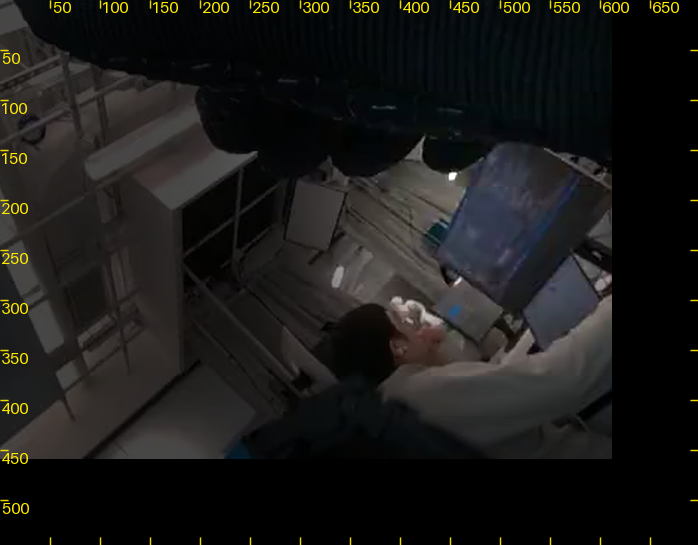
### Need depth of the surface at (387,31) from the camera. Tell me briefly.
The surface at (387,31) sits about 6 cm away.

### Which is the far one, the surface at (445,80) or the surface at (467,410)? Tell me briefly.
It would be the surface at (467,410).

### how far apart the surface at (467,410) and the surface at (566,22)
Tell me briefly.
~95 cm

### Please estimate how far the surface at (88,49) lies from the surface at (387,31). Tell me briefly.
It's about 4 cm.

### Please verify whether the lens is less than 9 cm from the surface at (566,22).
yes

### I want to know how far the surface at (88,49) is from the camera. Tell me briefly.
Maybe 8 cm.

